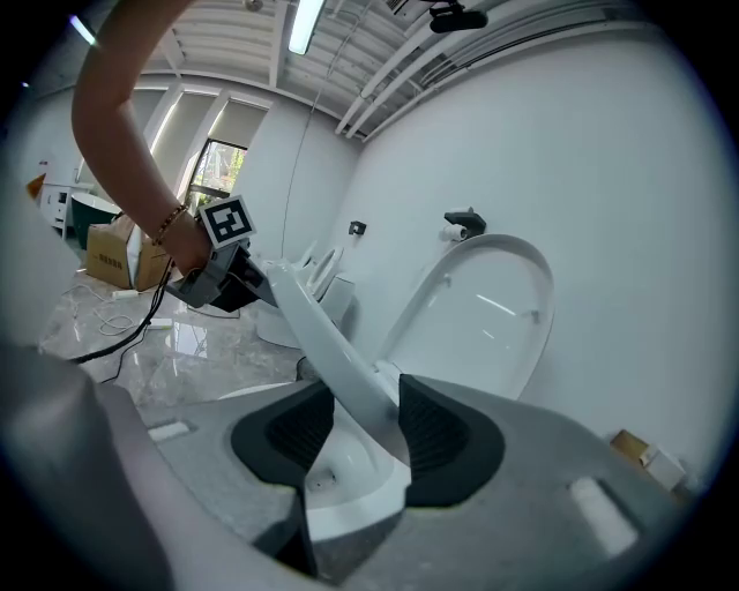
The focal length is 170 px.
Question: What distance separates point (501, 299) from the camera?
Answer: Approx. 36.9 cm.

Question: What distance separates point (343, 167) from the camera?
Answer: Approx. 224.2 cm.

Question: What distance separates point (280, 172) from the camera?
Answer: Approx. 194.0 cm.

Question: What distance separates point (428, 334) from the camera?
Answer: Approx. 49.2 cm.

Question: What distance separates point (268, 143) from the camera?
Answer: Approx. 173.9 cm.

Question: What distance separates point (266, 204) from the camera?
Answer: Approx. 200.6 cm.

